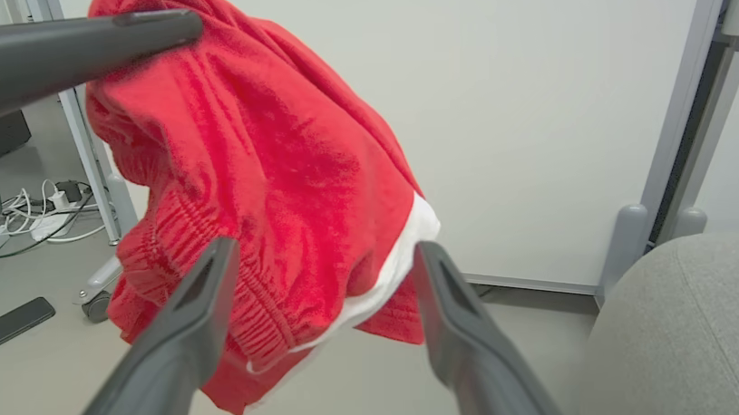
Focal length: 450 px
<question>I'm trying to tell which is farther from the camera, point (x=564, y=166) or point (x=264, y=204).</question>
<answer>point (x=564, y=166)</answer>
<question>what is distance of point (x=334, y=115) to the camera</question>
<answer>about 15.9 centimeters</answer>
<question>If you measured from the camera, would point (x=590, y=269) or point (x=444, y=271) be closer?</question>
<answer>point (x=444, y=271)</answer>
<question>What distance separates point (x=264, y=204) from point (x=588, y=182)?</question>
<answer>about 67.2 centimeters</answer>
